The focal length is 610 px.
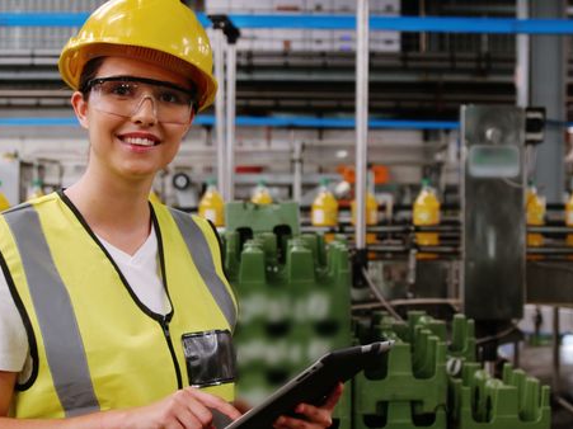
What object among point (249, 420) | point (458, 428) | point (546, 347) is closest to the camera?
point (249, 420)

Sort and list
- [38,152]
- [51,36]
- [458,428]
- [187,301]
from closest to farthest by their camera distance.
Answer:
[187,301] → [458,428] → [38,152] → [51,36]

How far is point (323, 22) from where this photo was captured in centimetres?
387

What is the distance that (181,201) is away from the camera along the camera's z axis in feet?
22.7

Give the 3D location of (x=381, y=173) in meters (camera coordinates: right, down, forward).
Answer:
(1.29, -0.56, 8.15)

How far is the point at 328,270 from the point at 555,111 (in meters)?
4.46

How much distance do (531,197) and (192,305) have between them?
11.8 ft

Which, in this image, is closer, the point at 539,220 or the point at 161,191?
the point at 539,220

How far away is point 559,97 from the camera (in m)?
5.52

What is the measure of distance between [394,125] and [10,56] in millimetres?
4995

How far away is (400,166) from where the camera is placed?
29.3 feet

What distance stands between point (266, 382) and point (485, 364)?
5.99ft

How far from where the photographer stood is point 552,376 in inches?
207

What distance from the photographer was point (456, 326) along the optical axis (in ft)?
7.91

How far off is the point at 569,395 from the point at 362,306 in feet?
9.35

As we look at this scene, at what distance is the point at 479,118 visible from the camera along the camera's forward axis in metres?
3.06

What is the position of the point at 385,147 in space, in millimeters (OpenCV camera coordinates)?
(1268, -853, 7689)

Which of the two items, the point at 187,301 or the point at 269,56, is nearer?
the point at 187,301

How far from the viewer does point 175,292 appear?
1.07 metres

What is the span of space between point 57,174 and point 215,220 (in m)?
4.51

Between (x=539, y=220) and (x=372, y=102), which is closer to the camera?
(x=539, y=220)

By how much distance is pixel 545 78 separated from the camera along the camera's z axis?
18.2ft

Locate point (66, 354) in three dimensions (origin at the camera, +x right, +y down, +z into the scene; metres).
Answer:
(-0.33, 0.21, 0.91)
